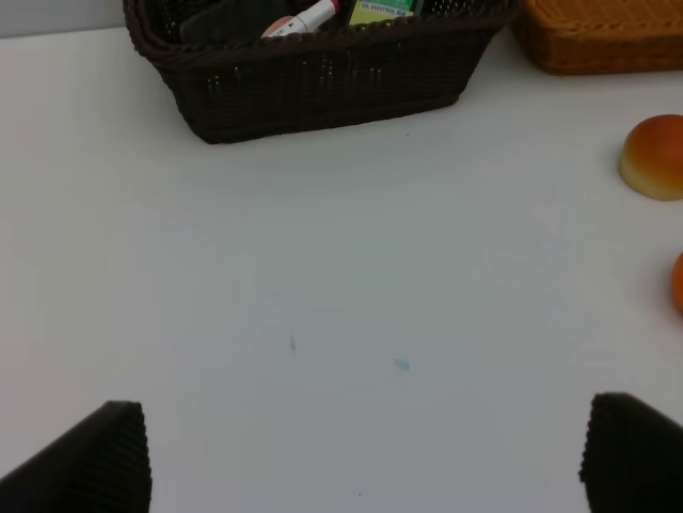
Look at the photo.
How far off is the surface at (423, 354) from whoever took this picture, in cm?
About 42.8 centimetres from the camera.

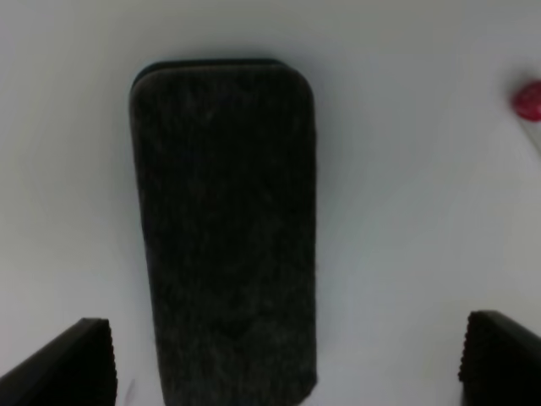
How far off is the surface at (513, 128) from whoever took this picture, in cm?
About 18.4 centimetres from the camera.

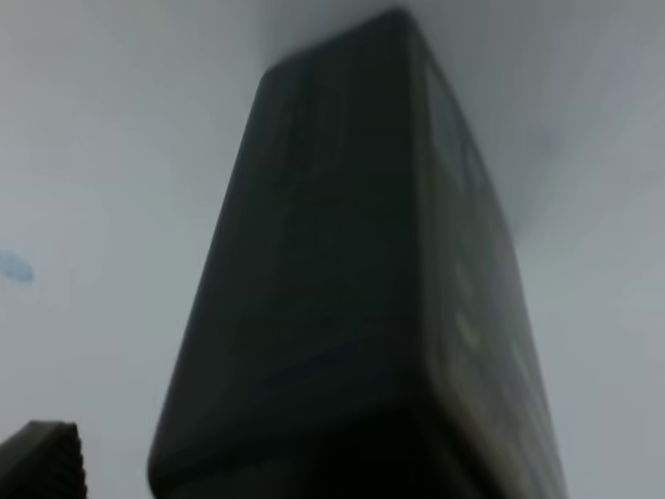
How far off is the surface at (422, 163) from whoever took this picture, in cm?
About 12.4 centimetres from the camera.

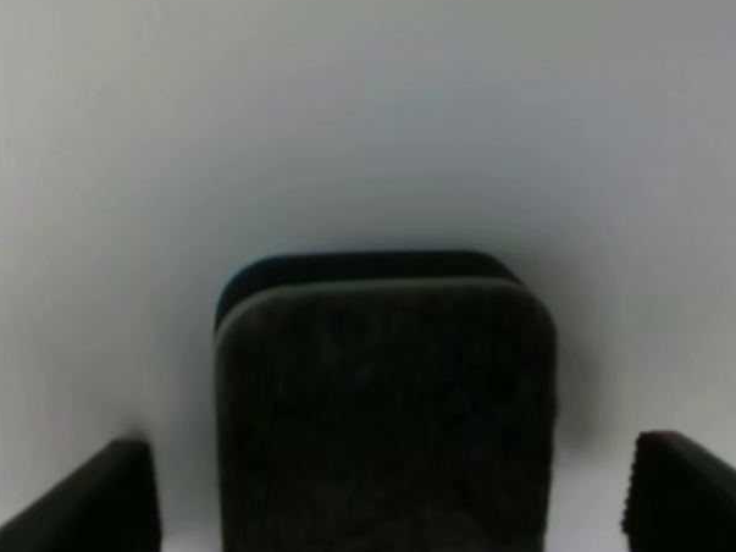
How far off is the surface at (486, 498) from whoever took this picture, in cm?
About 11.3 centimetres from the camera.

